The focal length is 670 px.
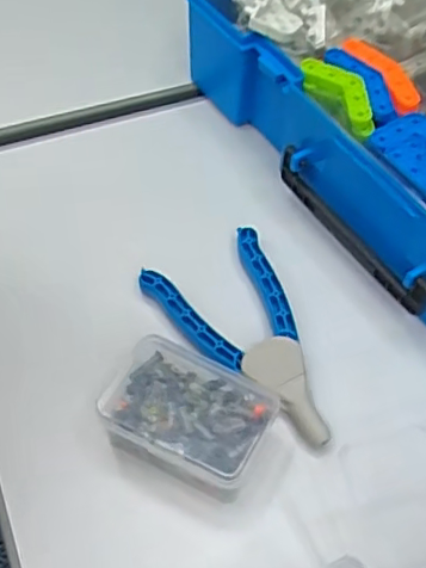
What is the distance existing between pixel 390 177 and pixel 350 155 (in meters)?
0.029

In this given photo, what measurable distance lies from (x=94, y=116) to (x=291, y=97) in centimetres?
14.5

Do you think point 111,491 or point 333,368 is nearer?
point 111,491

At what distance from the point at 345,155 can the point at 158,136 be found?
13.9cm

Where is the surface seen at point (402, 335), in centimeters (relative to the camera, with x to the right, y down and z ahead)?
(10.4, 2.8, 36.1)

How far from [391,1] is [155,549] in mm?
346

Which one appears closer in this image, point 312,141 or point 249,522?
point 249,522

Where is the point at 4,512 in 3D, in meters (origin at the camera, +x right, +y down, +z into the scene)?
(-0.095, 0.105, 0.305)

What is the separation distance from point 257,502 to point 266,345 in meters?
0.078

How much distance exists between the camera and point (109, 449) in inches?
12.73

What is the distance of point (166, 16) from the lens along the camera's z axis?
2.308 feet

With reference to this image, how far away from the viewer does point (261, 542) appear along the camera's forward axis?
0.299 meters

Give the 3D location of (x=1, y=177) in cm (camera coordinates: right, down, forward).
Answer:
(-13.6, -6.8, 44.7)

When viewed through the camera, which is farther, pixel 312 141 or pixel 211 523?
pixel 312 141

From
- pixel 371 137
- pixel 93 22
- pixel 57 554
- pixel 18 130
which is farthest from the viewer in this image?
pixel 93 22

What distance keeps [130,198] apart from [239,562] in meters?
0.264

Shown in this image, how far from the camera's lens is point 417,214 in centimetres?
33.6

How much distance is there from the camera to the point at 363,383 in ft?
1.162

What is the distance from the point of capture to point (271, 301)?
35.8 cm

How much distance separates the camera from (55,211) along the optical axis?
0.470 metres

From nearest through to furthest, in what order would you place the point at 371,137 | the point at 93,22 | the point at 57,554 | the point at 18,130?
the point at 57,554 → the point at 371,137 → the point at 18,130 → the point at 93,22

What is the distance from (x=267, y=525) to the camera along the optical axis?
303 mm

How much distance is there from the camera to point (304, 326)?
387mm
